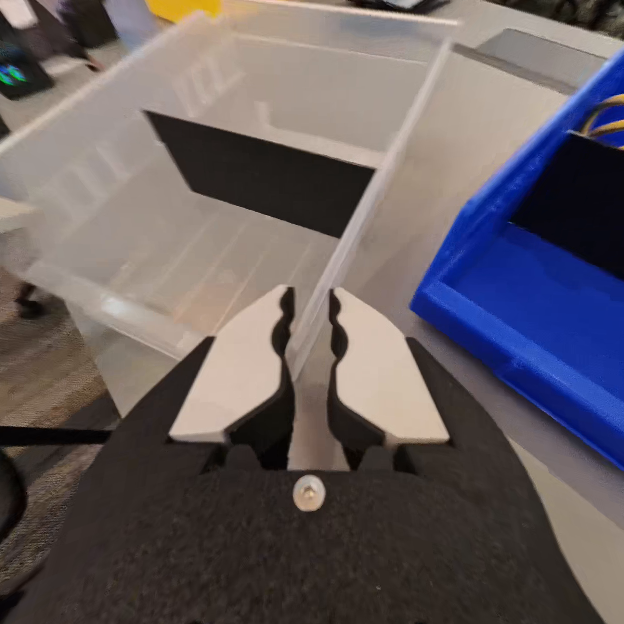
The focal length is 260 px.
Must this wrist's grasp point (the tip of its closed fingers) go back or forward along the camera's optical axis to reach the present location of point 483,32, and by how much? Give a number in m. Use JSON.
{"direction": "forward", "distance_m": 0.258}

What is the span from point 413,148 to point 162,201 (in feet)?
0.882

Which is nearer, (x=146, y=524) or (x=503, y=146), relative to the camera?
(x=146, y=524)

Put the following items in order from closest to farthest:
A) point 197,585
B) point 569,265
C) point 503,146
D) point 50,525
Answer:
point 197,585 < point 569,265 < point 503,146 < point 50,525

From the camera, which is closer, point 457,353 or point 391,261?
point 457,353

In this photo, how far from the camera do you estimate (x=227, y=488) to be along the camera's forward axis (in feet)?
0.162

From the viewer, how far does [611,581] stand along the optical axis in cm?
13.6

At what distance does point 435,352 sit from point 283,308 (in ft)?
0.442

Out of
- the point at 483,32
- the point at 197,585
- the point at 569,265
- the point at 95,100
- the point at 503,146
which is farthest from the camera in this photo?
the point at 483,32

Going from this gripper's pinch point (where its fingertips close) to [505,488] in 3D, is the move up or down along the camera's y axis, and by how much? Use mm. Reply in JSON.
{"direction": "down", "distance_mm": 47}

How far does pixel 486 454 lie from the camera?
59mm

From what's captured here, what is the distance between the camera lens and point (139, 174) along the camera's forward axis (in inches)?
8.79

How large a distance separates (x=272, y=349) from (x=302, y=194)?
157 mm

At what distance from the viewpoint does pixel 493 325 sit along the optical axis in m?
0.147

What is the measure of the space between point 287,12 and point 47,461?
1199 millimetres

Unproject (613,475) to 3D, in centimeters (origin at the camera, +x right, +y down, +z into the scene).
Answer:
(17.9, 9.7, 15.6)

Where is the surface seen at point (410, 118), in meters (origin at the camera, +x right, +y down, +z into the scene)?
(0.060, -0.117, 0.158)

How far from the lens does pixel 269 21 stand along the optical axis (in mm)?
229

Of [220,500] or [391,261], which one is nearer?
[220,500]

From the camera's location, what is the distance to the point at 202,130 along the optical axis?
19.2 centimetres

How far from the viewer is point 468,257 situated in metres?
0.201

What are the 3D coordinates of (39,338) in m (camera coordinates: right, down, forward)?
(-1.003, 0.096, 0.964)

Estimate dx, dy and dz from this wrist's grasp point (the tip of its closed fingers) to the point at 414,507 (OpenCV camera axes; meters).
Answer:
(0.019, 0.046, -0.096)

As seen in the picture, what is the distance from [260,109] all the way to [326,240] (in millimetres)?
188

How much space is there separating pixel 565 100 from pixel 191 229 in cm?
46.2

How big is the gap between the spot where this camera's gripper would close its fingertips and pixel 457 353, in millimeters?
124

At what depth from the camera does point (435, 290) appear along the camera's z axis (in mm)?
157
